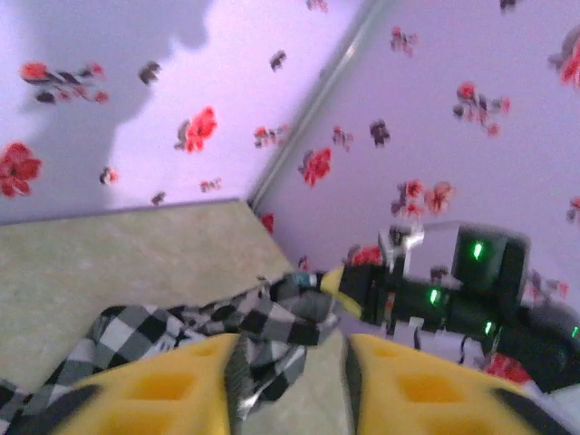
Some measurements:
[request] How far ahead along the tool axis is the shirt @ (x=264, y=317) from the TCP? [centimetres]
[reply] 26.8
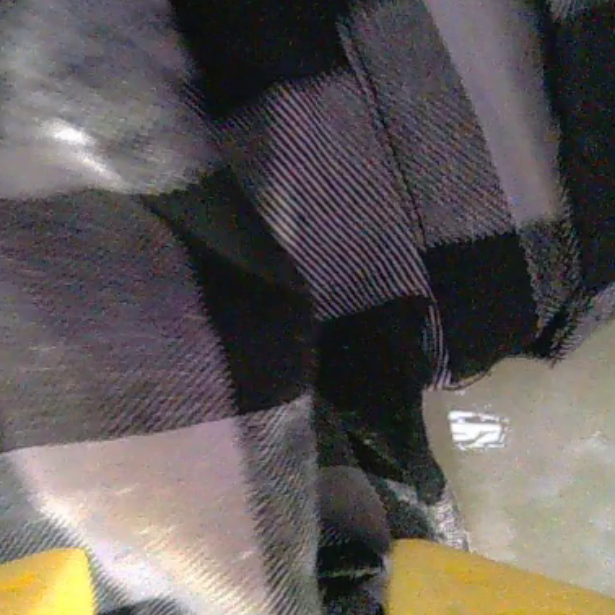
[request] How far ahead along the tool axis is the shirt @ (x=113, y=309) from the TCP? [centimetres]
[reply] 1.6
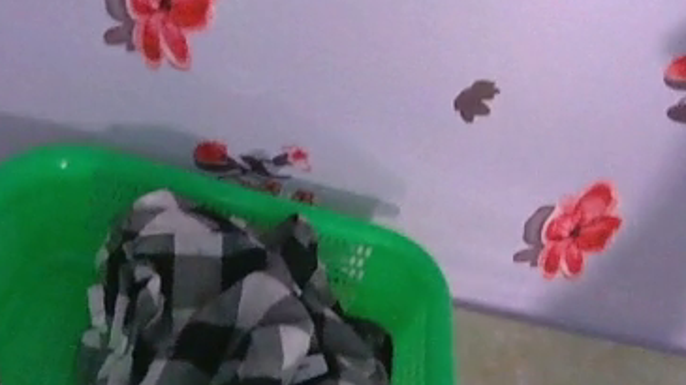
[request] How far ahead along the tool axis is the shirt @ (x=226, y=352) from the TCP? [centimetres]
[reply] 27.8
